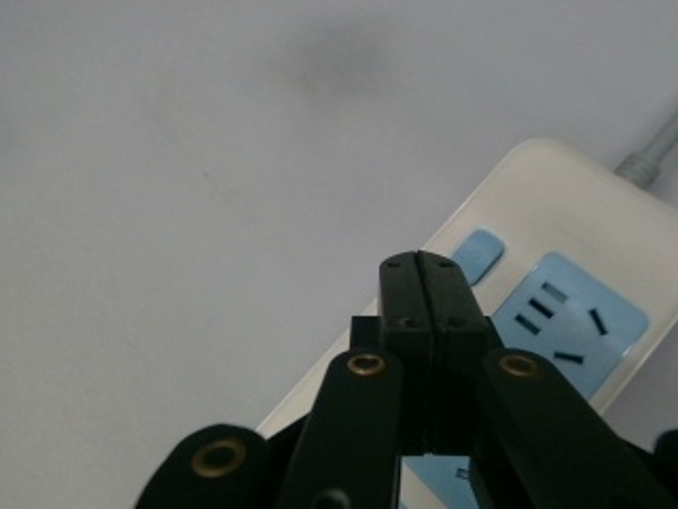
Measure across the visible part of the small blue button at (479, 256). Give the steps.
True size ≈ 1.1 cm
Edge pixels: (463, 243), (490, 266)
Apparent size = √((490 - 463)² + (266 - 243)²) = 35 px
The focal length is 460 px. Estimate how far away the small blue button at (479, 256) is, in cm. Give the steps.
Distance = focal length × true size / apparent size = 460 × 1.1 / 35 = 14.5 cm
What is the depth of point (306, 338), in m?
0.173
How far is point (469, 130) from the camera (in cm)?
18.7
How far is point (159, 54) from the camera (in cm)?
24.9
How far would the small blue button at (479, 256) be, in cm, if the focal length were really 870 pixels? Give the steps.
Distance = focal length × true size / apparent size = 870 × 1.1 / 35 = 27.3 cm
